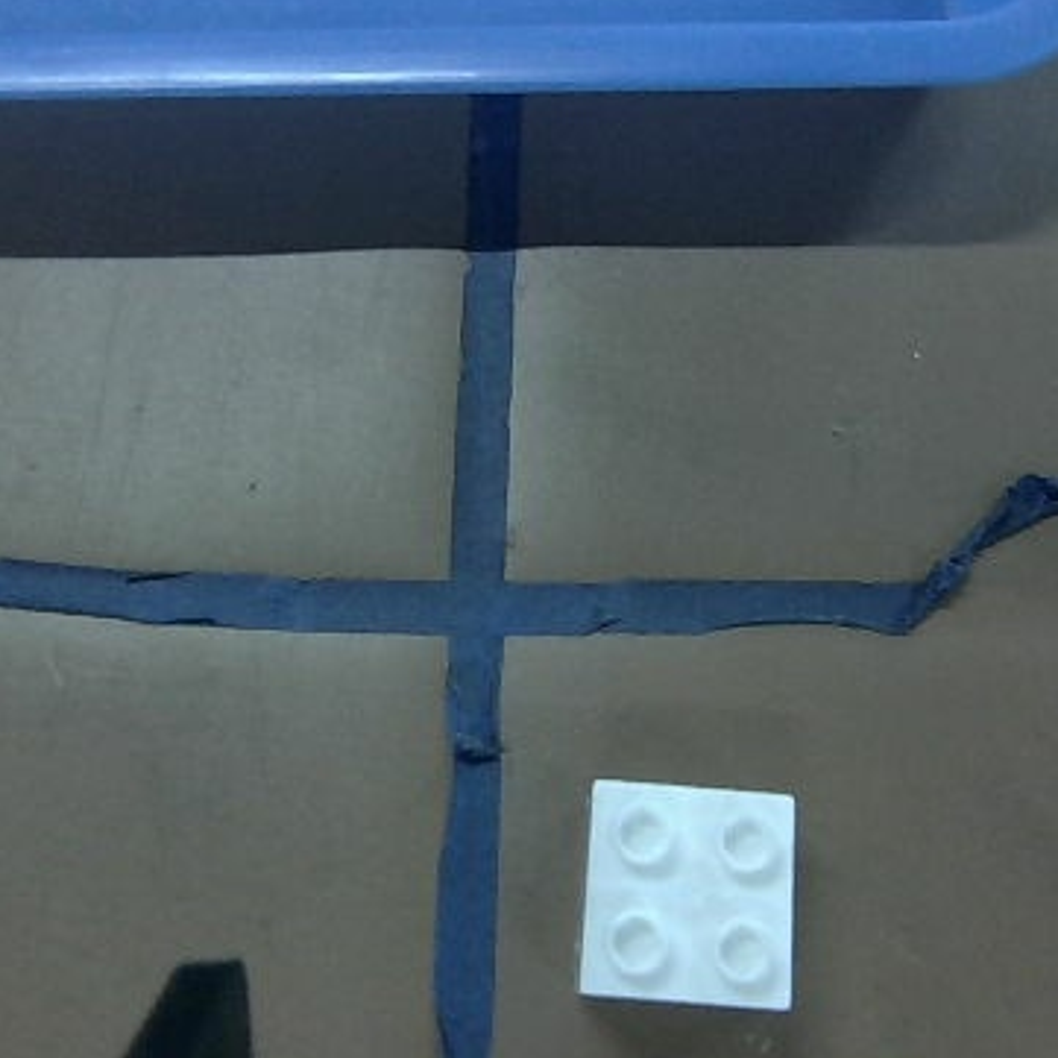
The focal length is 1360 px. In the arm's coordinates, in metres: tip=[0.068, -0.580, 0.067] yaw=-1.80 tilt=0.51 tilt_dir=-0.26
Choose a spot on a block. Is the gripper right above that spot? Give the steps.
Block: pixel (690, 863)
Where the gripper would land: (634, 1006)
Gap right in the image ≈ 0.010 m
Gap up in the image ≈ 0.020 m
Image right, in the arm's axes = (cos(yaw), sin(yaw)) = (cos(-1.80), sin(-1.80)) = (-0.227, -0.974)
Image up, in the arm's axes = (-sin(yaw), cos(yaw)) = (0.974, -0.227)
Move = gap right · image right + gap up · image up = 0.010 · (-0.227, -0.974) + 0.020 · (0.974, -0.227) = (0.017, -0.014) m
Target = tip + move = (0.068, -0.580) + (0.017, -0.014) = (0.085, -0.594) m
Distance to move = √(0.017² + (-0.014)²) = 0.022 m
Lined up (within 0.02 m)? 0.022 ≥ 0.02, so no
